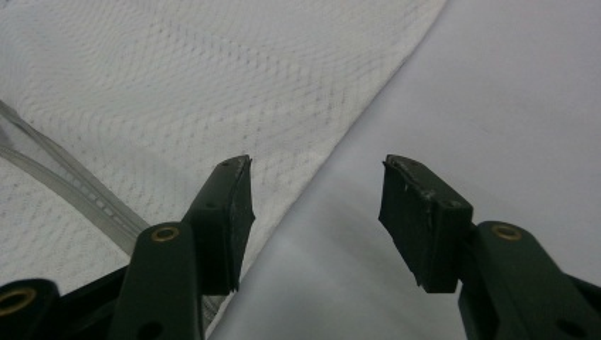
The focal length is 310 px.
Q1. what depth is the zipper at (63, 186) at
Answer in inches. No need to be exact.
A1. 6 inches

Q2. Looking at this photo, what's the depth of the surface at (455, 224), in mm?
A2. 68 millimetres

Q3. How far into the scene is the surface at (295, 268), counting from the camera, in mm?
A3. 121 millimetres

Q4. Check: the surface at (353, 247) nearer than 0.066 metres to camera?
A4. No

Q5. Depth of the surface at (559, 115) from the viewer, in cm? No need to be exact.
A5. 14 centimetres

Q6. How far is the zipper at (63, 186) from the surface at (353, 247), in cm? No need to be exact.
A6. 15 centimetres

